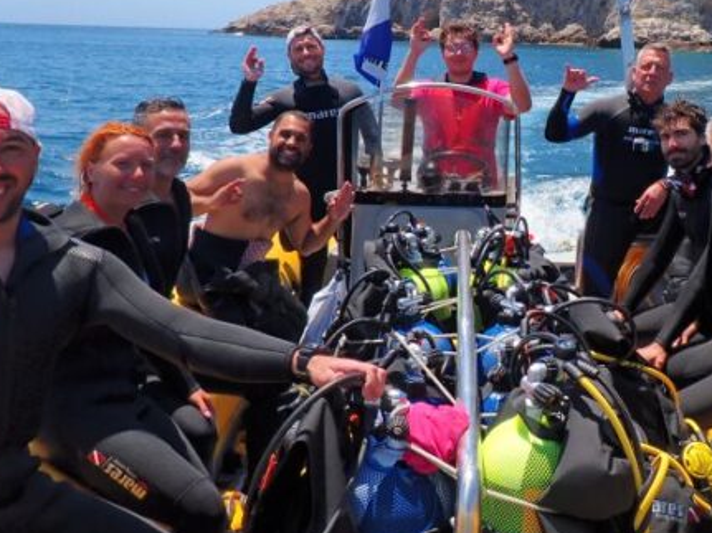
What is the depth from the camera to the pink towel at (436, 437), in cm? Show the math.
Edge pixels: (425, 401), (425, 474)
Actual span across the line of sight ≈ 19.3 cm
Span in the image = 474 - 401 = 73 px
Focal length ≈ 890 px
Distance from the camera = focal length · actual span / span in the image = 890 · 19.3 / 73 = 235.3 cm
